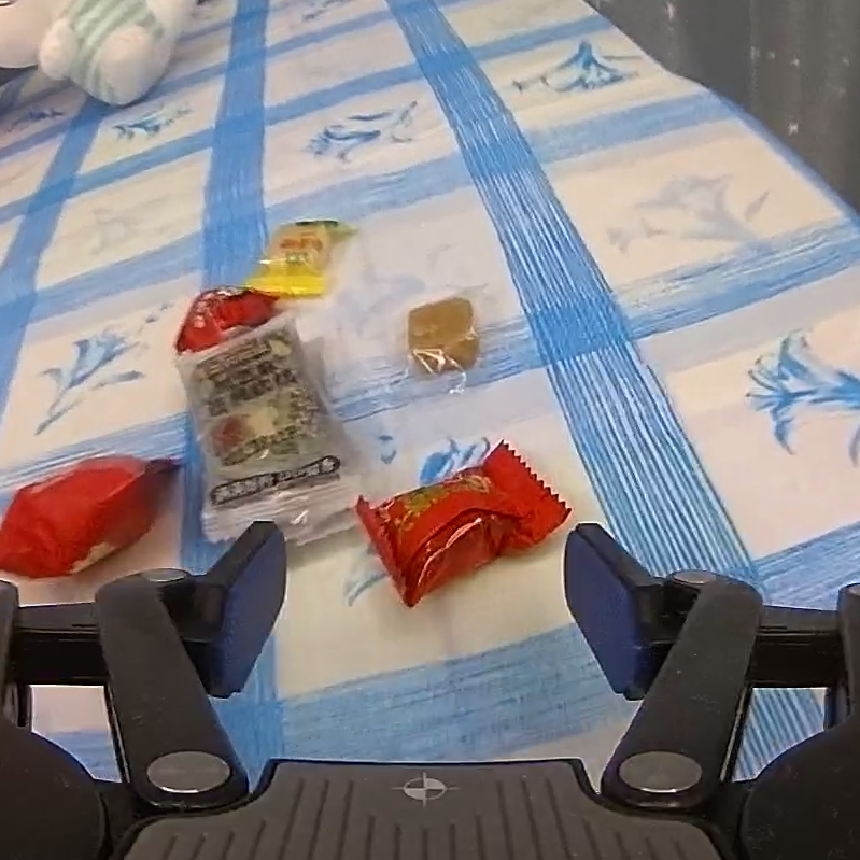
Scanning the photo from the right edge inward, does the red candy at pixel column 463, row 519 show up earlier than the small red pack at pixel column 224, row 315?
yes

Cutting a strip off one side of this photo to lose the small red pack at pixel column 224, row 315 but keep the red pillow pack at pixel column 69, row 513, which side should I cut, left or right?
right

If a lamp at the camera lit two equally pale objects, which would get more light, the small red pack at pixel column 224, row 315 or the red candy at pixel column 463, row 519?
the red candy

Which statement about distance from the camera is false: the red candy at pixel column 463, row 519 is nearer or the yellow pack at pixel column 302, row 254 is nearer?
the yellow pack is nearer

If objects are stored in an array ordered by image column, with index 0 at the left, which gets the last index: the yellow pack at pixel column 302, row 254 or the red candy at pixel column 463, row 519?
the red candy

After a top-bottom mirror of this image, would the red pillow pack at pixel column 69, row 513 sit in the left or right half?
left

